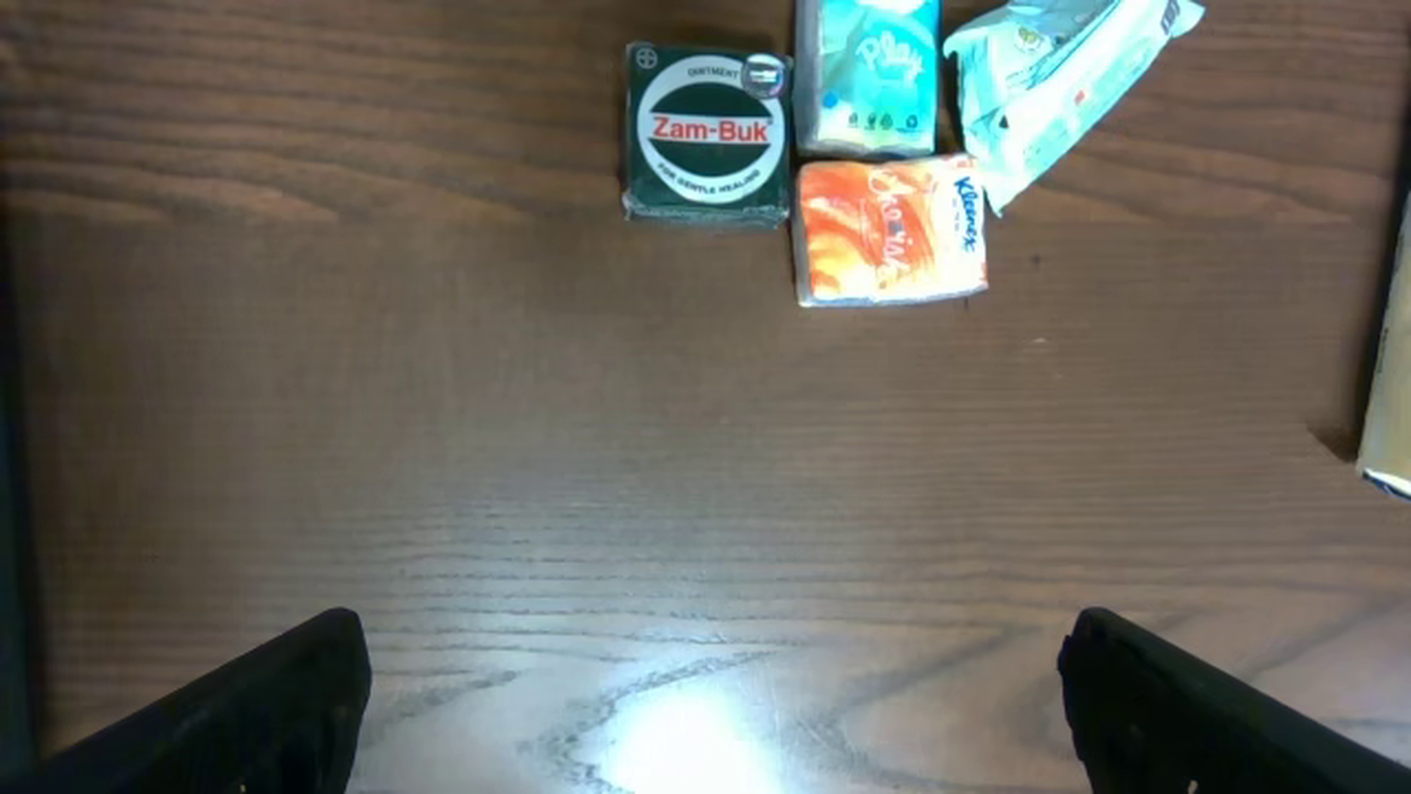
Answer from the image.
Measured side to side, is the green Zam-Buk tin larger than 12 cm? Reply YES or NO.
NO
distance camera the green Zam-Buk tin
26.9 cm
